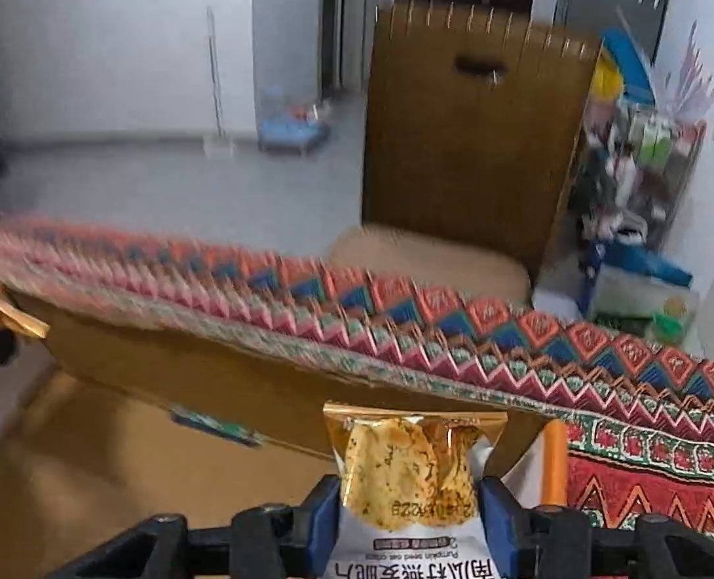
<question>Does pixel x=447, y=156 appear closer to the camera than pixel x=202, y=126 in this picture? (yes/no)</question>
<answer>Yes</answer>
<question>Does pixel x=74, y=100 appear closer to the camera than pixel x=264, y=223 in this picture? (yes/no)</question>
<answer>No</answer>
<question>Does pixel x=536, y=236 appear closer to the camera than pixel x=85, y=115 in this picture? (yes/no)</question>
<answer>Yes</answer>
